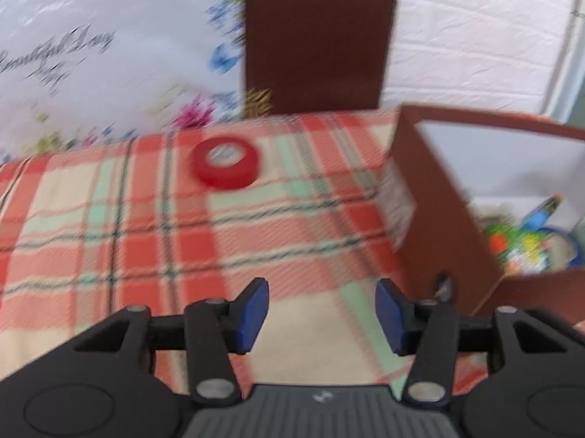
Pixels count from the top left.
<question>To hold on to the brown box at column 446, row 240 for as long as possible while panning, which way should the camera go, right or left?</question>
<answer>right</answer>
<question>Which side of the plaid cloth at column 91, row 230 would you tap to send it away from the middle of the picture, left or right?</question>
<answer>right</answer>
